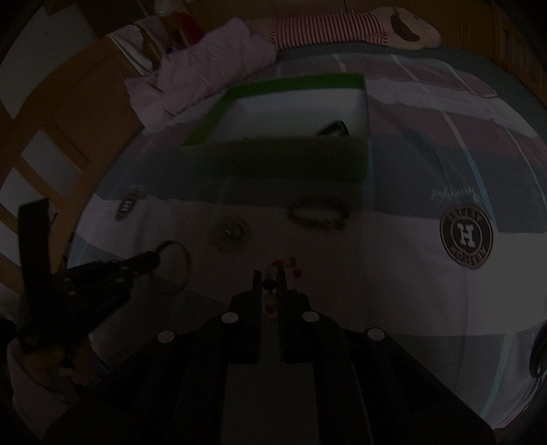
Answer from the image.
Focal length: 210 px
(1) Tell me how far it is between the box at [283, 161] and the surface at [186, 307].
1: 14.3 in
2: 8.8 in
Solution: 2
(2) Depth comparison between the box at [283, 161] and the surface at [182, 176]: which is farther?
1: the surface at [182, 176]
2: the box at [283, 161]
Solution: 1
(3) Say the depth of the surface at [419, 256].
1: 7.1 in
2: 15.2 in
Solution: 1
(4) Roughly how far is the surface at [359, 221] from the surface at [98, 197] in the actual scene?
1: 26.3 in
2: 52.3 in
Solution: 1
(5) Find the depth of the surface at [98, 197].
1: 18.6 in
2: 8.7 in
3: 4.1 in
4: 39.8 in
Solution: 1
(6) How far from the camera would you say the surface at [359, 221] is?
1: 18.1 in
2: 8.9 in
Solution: 2
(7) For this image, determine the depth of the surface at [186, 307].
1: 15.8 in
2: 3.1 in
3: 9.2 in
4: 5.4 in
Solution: 3
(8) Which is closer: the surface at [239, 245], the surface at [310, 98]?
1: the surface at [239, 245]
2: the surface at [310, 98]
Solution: 1
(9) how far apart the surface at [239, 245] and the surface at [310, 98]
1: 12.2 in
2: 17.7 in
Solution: 1
